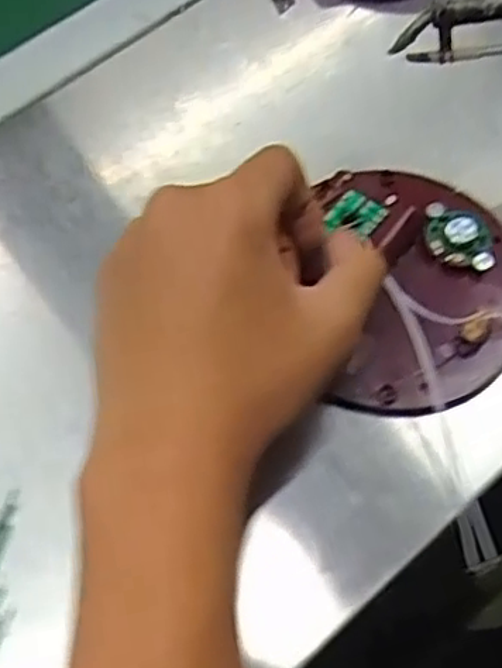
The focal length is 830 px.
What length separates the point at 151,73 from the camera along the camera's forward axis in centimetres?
48.5

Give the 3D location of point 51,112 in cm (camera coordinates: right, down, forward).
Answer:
(-10.7, -11.9, 44.0)

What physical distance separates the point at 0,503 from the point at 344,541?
0.140m

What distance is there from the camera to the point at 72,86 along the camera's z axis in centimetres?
44.9

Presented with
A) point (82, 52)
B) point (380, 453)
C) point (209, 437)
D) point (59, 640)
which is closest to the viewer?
point (209, 437)

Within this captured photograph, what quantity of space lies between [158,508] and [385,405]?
0.123 m

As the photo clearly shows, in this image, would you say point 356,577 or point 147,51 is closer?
point 356,577

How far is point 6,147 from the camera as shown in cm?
42.5

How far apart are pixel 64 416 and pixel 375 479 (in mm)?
199

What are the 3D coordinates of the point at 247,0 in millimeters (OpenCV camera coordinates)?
(-2, -197, 487)

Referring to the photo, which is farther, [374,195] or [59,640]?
[374,195]

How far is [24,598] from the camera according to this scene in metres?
0.320

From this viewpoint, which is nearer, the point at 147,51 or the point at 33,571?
the point at 33,571

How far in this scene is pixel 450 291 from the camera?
375 mm

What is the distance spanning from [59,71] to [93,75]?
1.9cm

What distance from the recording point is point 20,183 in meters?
0.414

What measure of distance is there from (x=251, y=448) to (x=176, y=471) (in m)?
0.029

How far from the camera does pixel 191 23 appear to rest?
47.7cm

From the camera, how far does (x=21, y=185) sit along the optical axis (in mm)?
414

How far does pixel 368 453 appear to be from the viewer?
0.349 m

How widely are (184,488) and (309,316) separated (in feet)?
0.259

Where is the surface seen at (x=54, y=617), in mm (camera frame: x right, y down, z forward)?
(-76, 110, 319)

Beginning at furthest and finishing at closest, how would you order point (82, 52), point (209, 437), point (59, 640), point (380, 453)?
point (82, 52) > point (380, 453) > point (59, 640) > point (209, 437)
